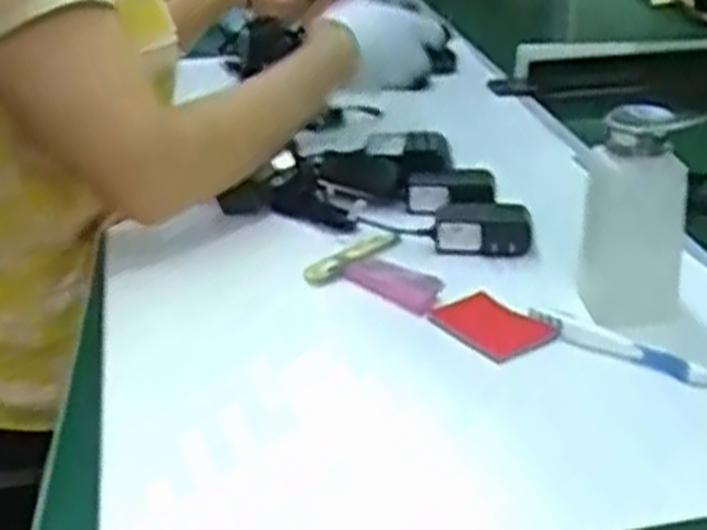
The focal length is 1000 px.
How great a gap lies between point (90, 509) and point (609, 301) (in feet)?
1.19

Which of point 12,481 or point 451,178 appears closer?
point 12,481

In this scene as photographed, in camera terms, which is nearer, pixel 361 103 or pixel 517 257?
pixel 517 257

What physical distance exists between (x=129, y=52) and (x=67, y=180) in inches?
4.77

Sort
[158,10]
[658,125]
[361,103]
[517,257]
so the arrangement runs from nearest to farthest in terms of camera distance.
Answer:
[658,125], [517,257], [158,10], [361,103]

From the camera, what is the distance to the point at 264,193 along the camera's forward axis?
833mm

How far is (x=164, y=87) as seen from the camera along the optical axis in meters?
0.83

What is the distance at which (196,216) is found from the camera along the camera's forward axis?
0.79 metres

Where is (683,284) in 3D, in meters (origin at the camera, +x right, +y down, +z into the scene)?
(0.209, 0.012, 0.636)

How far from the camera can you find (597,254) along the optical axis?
65.1cm

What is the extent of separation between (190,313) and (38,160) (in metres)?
0.17

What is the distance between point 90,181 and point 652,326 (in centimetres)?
45.0

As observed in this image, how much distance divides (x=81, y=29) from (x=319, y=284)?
25.8cm

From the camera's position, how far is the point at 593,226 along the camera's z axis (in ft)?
2.12

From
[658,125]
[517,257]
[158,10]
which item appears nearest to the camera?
[658,125]

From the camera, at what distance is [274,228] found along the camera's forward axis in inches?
30.85

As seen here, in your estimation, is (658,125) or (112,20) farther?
(112,20)

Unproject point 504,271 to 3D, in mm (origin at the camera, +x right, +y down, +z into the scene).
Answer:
(112, 5, 740)

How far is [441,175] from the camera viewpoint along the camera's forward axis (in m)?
0.81

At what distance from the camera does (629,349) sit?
0.61 meters

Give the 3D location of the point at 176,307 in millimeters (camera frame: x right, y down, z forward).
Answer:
(-139, 33, 783)

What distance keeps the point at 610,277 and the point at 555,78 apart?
0.59 metres

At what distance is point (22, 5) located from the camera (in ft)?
2.05
